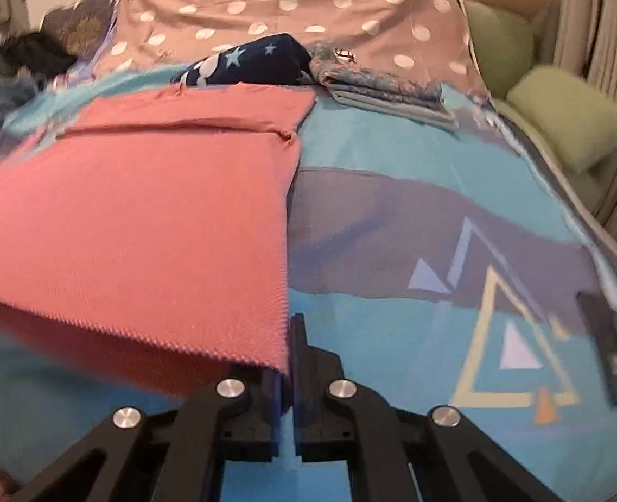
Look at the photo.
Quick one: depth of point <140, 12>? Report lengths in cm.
I'd say 99.8 cm.
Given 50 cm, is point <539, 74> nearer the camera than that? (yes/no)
No.
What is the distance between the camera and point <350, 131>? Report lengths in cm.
Its depth is about 42.0 cm.
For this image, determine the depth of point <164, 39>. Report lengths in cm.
Approximately 97.5 cm.
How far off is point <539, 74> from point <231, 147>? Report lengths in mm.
Best guess: 1250 mm.
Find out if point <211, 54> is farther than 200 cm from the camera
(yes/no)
No.
